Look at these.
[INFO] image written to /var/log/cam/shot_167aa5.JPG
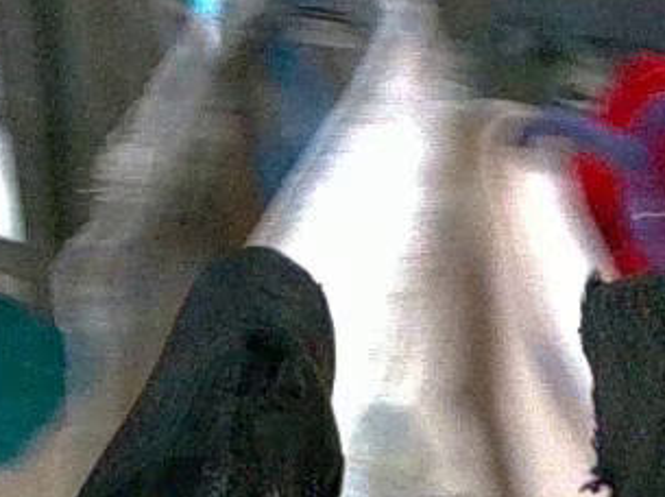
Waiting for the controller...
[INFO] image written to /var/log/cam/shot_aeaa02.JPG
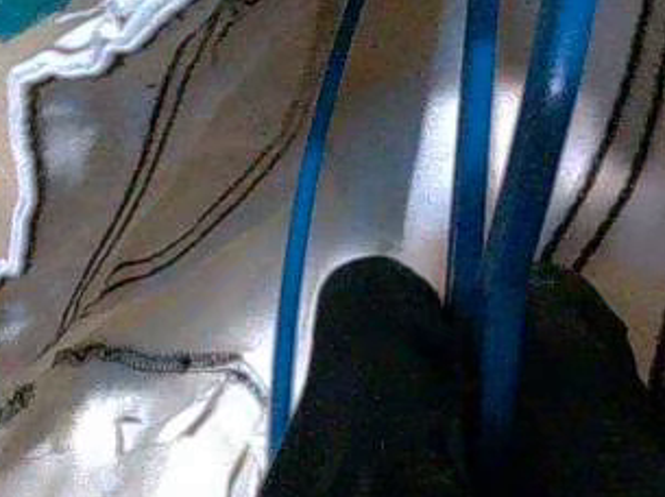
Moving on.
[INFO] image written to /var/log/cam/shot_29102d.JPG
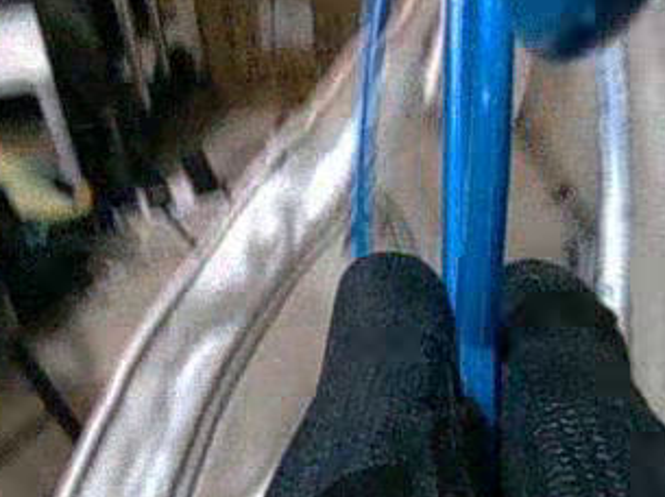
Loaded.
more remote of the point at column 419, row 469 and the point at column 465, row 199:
the point at column 465, row 199
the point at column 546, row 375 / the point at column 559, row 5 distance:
0.030 m
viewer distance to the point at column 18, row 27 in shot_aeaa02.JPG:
1.056 m
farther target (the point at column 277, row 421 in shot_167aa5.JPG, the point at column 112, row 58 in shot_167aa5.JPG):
the point at column 112, row 58 in shot_167aa5.JPG
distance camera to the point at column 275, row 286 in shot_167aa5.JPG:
0.087 m
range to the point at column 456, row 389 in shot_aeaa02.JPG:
0.070 m
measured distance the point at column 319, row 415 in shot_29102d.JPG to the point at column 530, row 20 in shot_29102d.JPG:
0.040 m
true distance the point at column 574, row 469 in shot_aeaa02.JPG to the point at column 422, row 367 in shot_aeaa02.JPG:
0.014 m
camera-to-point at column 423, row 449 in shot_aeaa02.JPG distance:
0.063 m
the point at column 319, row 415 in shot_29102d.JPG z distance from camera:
0.082 m
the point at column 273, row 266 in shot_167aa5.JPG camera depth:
0.092 m
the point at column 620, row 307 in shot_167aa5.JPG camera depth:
0.088 m
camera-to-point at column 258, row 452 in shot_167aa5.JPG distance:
0.070 m
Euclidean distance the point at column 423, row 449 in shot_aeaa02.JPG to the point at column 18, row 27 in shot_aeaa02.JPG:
1.100 m
